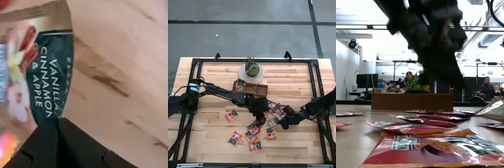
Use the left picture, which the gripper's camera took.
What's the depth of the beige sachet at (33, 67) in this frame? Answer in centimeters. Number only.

13.0

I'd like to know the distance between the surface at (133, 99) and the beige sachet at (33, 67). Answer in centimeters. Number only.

5.0

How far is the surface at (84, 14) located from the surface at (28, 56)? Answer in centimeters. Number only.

3.5

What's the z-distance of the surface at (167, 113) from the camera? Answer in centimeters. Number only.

10.9

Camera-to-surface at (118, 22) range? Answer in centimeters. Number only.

11.6

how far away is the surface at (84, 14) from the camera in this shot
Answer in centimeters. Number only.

12.3

